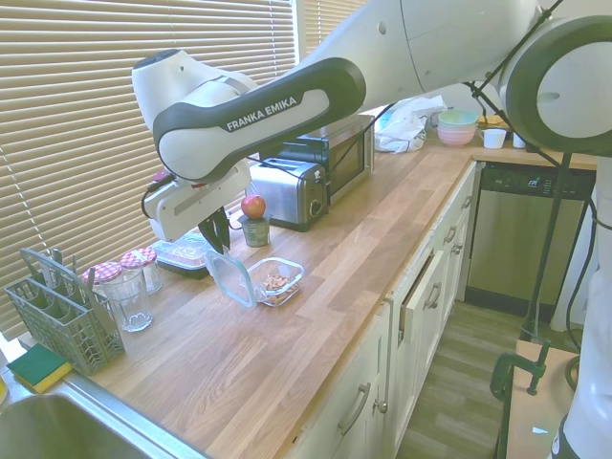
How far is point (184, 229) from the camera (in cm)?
60.6
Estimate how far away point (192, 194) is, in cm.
60.2
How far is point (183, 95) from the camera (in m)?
0.501
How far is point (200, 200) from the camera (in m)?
0.616
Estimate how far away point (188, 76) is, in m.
0.488
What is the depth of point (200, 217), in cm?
62.7
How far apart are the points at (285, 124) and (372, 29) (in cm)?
12.3
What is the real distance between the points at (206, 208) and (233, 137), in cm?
24.6
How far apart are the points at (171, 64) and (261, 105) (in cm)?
17.7
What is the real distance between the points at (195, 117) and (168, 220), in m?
0.219
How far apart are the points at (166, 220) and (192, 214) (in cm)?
4.8
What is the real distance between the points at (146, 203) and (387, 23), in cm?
40.0
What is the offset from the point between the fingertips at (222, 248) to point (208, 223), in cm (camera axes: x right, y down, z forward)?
-0.9, -4.6, -6.4
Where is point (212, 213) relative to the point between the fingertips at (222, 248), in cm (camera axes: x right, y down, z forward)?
-0.2, -6.3, -6.4
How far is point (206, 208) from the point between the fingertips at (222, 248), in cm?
11.4
